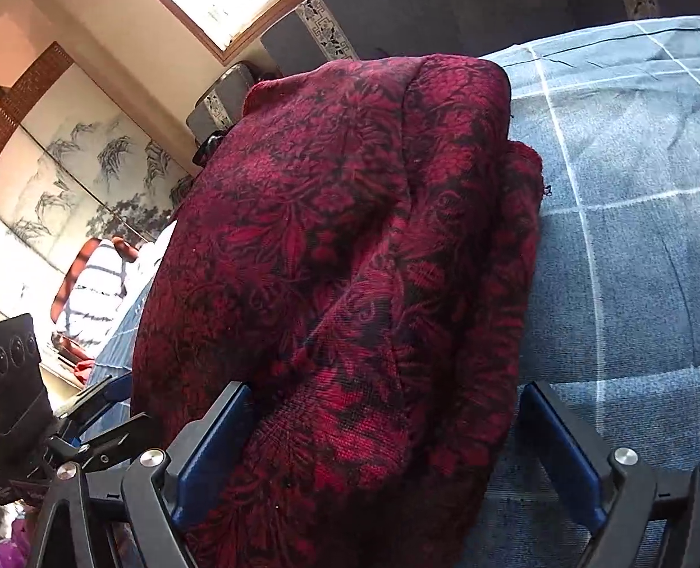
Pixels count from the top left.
Which lies at the greater depth: pixel <525, 35> or the folded dark-red floral knitted garment at <343, 267>?
(A) the folded dark-red floral knitted garment at <343, 267> (B) pixel <525, 35>
-> (B)
Which has more distance from the camera: pixel <545, 494> or pixel <114, 181>?
(A) pixel <545, 494> (B) pixel <114, 181>
-> (B)
I want to know how far pixel <429, 527> is from the camera.
(A) 18 millimeters (B) 69 millimeters (C) 35 millimeters
-> (B)
Can you see whether pixel <182, 133> or pixel <655, 146> is farther from the camera?
(A) pixel <655, 146> (B) pixel <182, 133>
-> (B)
i need the depth for pixel <259, 291>
(A) 61 millimeters (B) 114 millimeters (C) 33 millimeters
-> (B)
